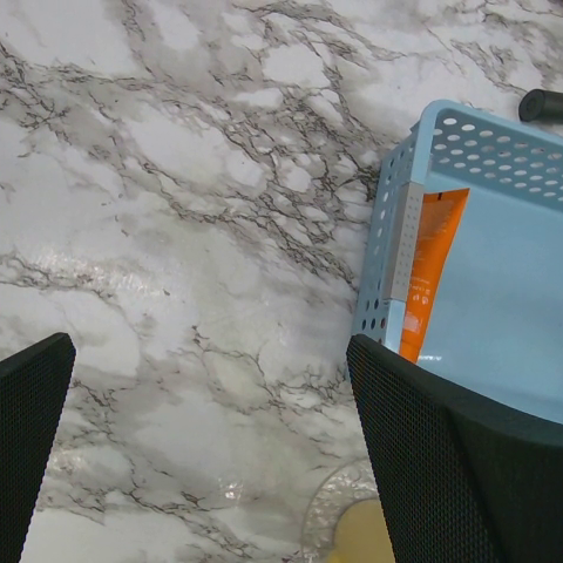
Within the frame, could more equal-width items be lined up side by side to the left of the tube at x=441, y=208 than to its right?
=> yes
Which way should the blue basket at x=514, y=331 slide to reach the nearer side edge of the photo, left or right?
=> right
